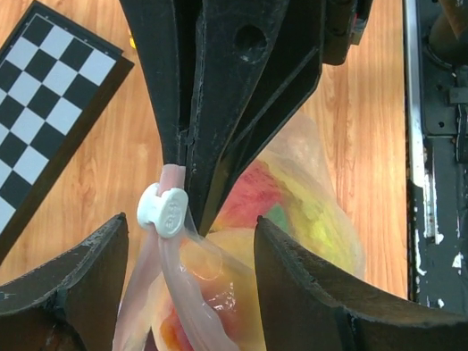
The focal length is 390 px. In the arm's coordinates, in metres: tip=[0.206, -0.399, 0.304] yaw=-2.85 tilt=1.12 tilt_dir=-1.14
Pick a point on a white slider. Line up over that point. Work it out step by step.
White slider: pixel (162, 210)
Spot straight below the gripper: (190, 222)
Gap right in the picture ≈ 0.001 m
Gap up in the picture ≈ 0.001 m
Picture right, in the arm's axes = (cos(yaw), sin(yaw)) = (cos(-2.85), sin(-2.85)) = (-0.958, -0.287)
Picture up, in the arm's axes = (-sin(yaw), cos(yaw)) = (0.287, -0.958)
Move = gap right * picture right + gap up * picture up = 0.001 * (-0.958, -0.287) + 0.001 * (0.287, -0.958) = (-0.001, -0.001) m
Target = tip + move = (0.206, -0.399) + (-0.001, -0.001) = (0.205, -0.400) m
Distance to move = sqrt((-0.001)^2 + (-0.001)^2) = 0.001 m
Lined up before moving (within 0.02 m)? 0.001 < 0.02, so yes
